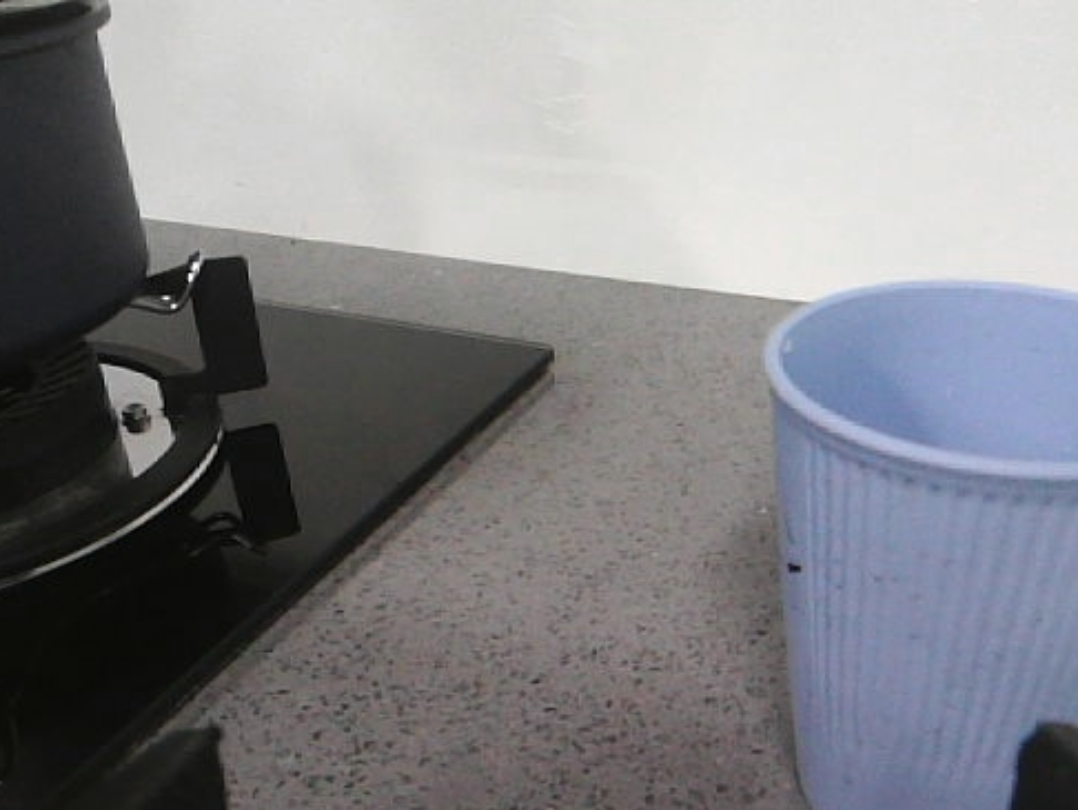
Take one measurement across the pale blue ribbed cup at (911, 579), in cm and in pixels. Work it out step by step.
Real size ≈ 12.1 cm
Edges: (808, 797), (1048, 292)
Apparent size = √((1048 - 808)² + (797 - 292)²) = 559 px
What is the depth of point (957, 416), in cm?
24.5
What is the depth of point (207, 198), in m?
0.605
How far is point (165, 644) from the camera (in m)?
0.296
